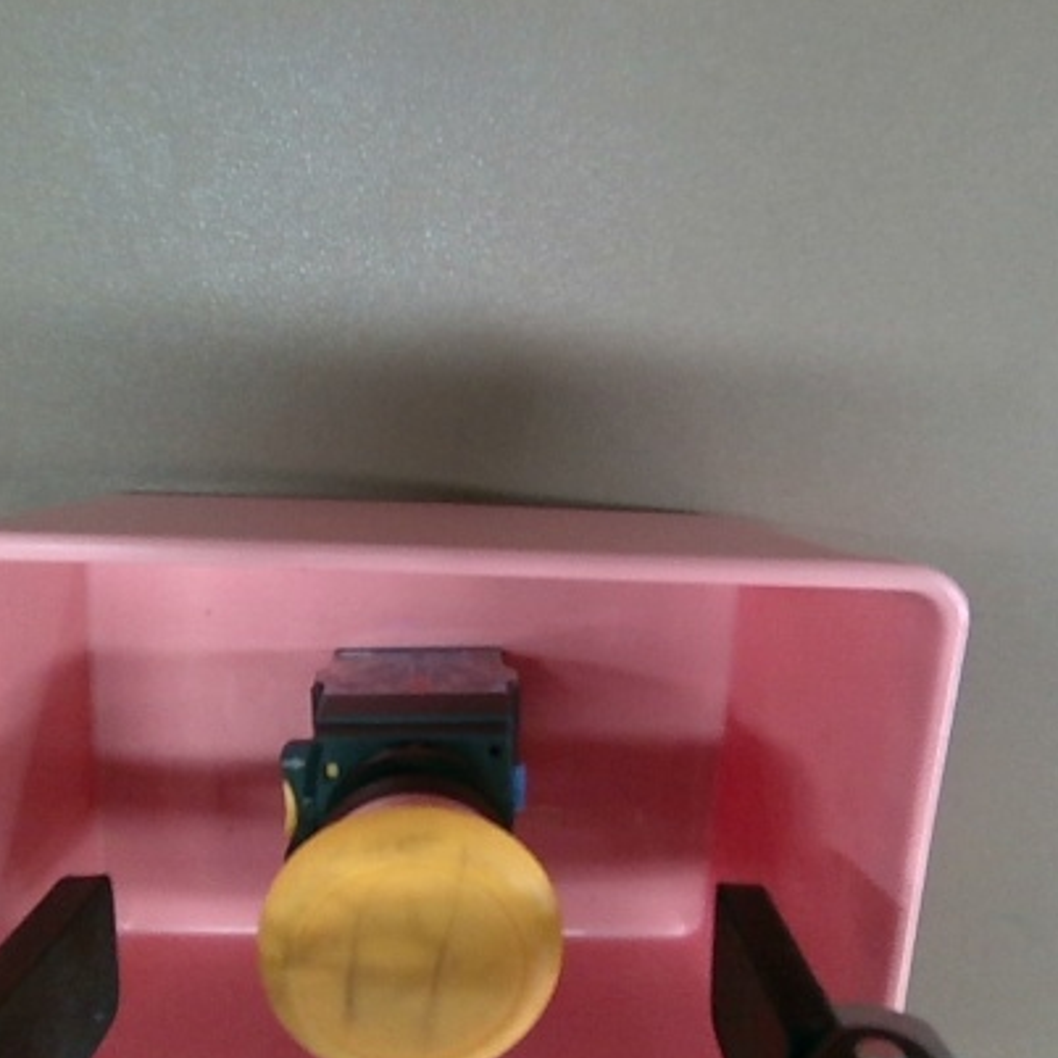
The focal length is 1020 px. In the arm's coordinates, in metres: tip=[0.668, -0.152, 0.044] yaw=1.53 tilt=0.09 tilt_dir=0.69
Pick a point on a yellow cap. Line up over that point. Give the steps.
Yellow cap: at (409, 964)
Where the gripper would land: (423, 909)
Error right in the image ≈ -0.002 m
Error up in the image ≈ 0.015 m (measured parallel to the ground, though from here the point appears below the landing spot)
Image right, in the arm's axes = (cos(yaw), sin(yaw)) = (cos(1.53), sin(1.53)) = (0.041, 0.999)
Image up, in the arm's axes = (-sin(yaw), cos(yaw)) = (-0.999, 0.041)
Move = error right × image right + error up × image up = -0.002 × (0.041, 0.999) + 0.015 × (-0.999, 0.041) = (-0.015, -0.001) m
Target = tip + move = (0.668, -0.152) + (-0.015, -0.001) = (0.653, -0.153) m
Distance to move = √((-0.015)² + (-0.001)²) = 0.015 m
Lined up before the move (within 0.02 m)? 0.015 < 0.02, so yes
